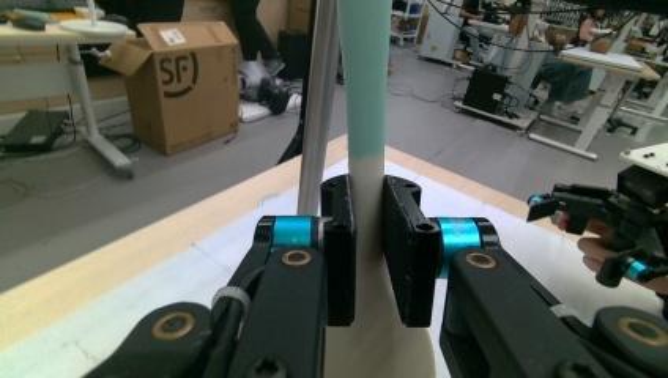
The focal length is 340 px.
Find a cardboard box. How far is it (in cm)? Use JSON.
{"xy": [177, 63], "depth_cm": 163.2}
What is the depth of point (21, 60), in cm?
144.0
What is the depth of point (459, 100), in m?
3.46
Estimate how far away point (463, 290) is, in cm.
6.4
